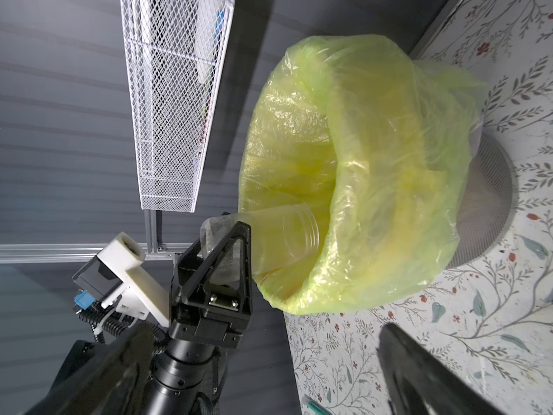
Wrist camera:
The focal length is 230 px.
Let me know the depth of point (86, 172).
0.525 m

What's the camera depth reading for point (271, 372)?
0.790 m

Which is nearer to us in this shot, point (191, 139) or point (461, 342)?
point (461, 342)

Is point (122, 84) more distant from the camera than 0.2 m? True or false?
true

